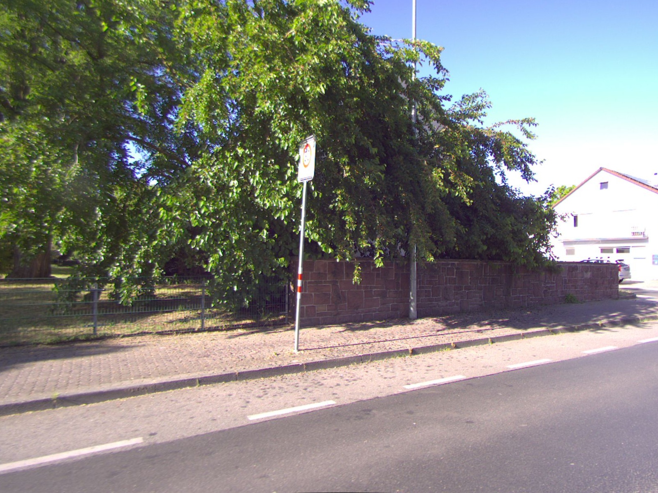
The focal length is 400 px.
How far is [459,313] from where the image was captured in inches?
398

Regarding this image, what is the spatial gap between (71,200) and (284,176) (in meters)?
3.78

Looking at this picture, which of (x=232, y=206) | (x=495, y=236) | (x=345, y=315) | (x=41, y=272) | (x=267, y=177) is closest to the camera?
(x=267, y=177)

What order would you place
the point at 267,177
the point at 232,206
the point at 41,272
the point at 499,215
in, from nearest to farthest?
1. the point at 267,177
2. the point at 232,206
3. the point at 499,215
4. the point at 41,272

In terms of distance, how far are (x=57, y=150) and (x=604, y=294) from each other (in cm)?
1710

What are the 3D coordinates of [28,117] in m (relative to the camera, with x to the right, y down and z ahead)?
(-4.93, -2.05, 6.88)

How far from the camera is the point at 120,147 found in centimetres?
817

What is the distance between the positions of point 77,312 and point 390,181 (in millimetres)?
6607

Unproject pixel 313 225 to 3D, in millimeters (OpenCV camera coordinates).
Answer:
(-309, -396, 8090)

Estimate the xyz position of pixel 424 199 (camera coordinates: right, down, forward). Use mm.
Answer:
(1921, -896, 8047)

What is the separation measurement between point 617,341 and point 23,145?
423 inches

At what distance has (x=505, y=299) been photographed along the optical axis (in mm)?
11949

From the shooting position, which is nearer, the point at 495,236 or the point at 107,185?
the point at 107,185

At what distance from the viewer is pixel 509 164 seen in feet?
30.4

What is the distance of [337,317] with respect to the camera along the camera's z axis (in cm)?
918

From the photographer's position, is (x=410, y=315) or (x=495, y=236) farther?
(x=495, y=236)

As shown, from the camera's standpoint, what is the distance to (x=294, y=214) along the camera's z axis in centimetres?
727

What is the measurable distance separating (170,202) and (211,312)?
2.67 meters

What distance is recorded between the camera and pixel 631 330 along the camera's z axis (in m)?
8.50

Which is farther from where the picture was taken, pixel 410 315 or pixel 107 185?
pixel 410 315

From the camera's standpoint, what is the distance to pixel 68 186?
24.7 ft

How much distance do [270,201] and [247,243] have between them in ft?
3.12

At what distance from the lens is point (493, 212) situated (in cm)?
1080
